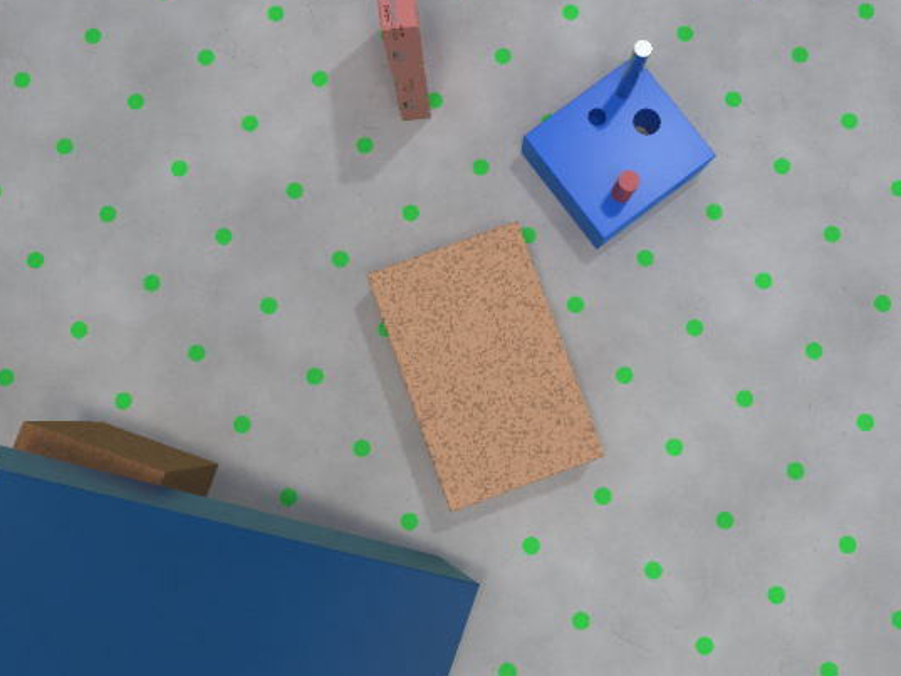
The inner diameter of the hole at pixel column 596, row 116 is 0.9 centimeters.
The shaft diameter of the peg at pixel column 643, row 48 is 0.7 centimeters.
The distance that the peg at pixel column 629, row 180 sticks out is 2.0 centimeters.
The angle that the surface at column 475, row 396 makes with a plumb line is 90 deg.
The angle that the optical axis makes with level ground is 84 deg.
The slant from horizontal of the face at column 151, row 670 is 31 deg.
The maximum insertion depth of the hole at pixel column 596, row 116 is 1.3 centimeters.
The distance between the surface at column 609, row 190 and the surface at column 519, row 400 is 11.0 centimeters.
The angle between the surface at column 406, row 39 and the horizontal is 90 deg.
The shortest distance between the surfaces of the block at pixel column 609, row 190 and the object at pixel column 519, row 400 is 2.9 centimeters.
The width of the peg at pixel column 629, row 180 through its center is 1.0 centimeters.
